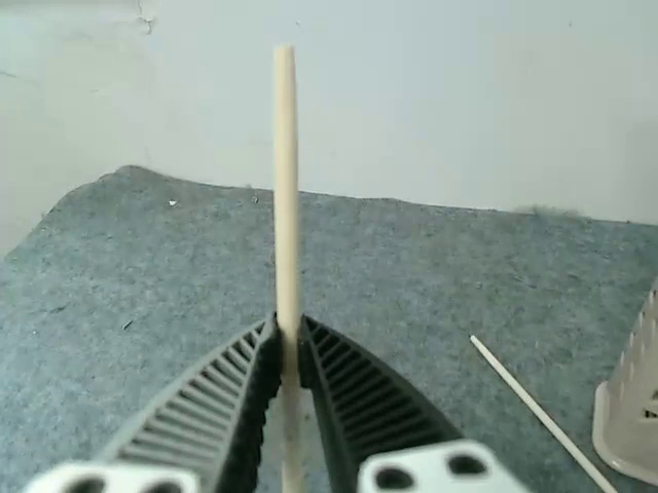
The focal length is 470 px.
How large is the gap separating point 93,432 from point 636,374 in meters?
0.32

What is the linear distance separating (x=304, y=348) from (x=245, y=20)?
404 mm

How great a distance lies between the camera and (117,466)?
0.07 m

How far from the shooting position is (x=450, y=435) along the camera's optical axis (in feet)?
0.26

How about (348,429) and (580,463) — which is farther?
(580,463)

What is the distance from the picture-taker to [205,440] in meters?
0.08

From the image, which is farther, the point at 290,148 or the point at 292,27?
the point at 292,27

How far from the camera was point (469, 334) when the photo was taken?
35.2 cm

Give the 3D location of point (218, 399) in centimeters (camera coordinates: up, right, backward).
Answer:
(-3.0, -2.0, -9.2)

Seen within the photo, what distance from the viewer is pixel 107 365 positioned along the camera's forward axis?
341 mm

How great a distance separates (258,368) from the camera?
0.336ft

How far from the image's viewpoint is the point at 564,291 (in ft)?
1.25

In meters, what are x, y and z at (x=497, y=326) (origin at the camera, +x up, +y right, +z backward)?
(-0.063, 0.134, -0.356)

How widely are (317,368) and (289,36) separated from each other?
40.7 cm

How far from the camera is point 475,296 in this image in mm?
379

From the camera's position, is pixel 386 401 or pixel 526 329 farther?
pixel 526 329
